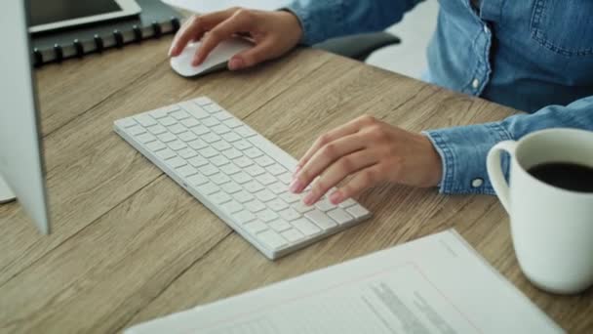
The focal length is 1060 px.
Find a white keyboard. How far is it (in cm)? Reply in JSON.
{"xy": [235, 175], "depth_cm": 108.6}
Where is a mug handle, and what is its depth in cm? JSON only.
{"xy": [497, 171], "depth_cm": 98.1}
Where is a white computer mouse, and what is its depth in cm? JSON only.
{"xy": [212, 59], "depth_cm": 129.6}
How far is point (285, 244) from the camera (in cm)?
99.5
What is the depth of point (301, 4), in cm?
139.3
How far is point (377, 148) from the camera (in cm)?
109.2
